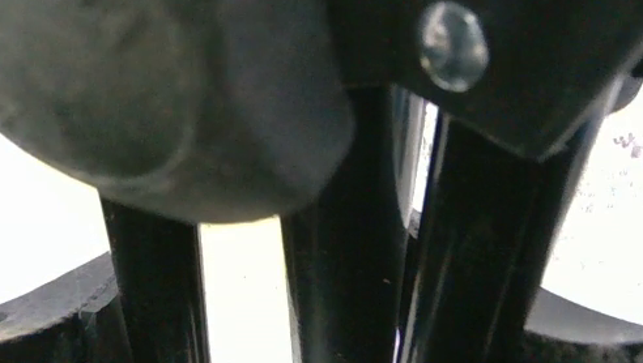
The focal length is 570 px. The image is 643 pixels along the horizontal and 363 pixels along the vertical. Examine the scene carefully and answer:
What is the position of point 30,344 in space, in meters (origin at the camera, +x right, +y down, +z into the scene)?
(-0.032, 0.018, 0.061)

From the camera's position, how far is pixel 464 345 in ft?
0.239

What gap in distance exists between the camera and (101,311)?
7.9cm

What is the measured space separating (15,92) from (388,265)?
5.2cm

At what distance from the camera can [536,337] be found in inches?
2.56

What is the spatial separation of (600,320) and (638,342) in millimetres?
36

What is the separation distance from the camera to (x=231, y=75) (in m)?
0.049

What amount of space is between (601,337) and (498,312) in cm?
1.1

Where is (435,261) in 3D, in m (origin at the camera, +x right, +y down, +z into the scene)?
(0.013, 0.009, 0.069)

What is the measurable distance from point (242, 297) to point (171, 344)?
34.2 centimetres

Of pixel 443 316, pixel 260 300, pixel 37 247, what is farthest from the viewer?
pixel 37 247

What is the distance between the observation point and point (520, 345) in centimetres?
6.3

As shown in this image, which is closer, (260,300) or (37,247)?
(260,300)

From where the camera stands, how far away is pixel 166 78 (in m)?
0.049

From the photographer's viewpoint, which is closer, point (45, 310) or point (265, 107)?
point (265, 107)

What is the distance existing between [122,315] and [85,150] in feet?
0.123

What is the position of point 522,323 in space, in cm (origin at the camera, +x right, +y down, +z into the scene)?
(2.4, 1.7, 7.1)

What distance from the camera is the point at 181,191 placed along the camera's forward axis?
0.057m

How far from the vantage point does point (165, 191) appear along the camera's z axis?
5.7cm

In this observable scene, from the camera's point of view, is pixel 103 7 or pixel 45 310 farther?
pixel 45 310

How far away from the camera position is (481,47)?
50 mm

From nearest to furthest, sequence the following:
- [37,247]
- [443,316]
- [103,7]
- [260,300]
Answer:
[103,7], [443,316], [260,300], [37,247]
